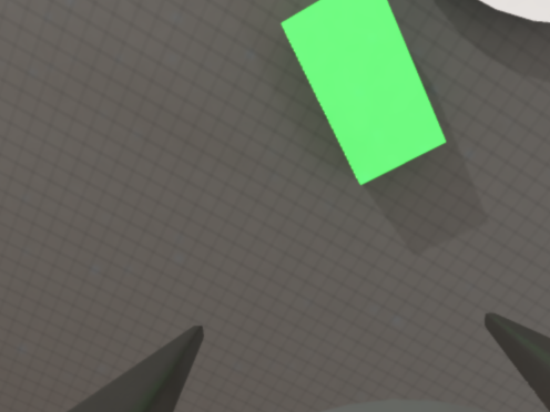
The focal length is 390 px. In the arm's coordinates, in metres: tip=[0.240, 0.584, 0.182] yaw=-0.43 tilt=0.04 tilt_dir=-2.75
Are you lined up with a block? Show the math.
Block: pixel (364, 78)
Going straight down, the gripper lands at: (332, 235)
Offset right in the picture ~ 0.016 m
Offset up in the picture ~ 0.088 m
Picture right, in the arm's axes = (cos(yaw), sin(yaw)) = (cos(-0.43), sin(-0.43)) = (0.909, -0.417)
Picture up, in the arm's axes = (-sin(yaw), cos(yaw)) = (0.417, 0.909)
Move = offset right * picture right + offset up * picture up = 0.016 * (0.909, -0.417) + 0.088 * (0.417, 0.909) = (0.051, 0.073) m
New position = tip + move = (0.240, 0.584) + (0.051, 0.073) = (0.291, 0.657) m
Length of the move = sqrt(0.051**2 + 0.073**2) = 0.089 m
Lined up (within 0.02 m)? 0.089 >= 0.02, so no
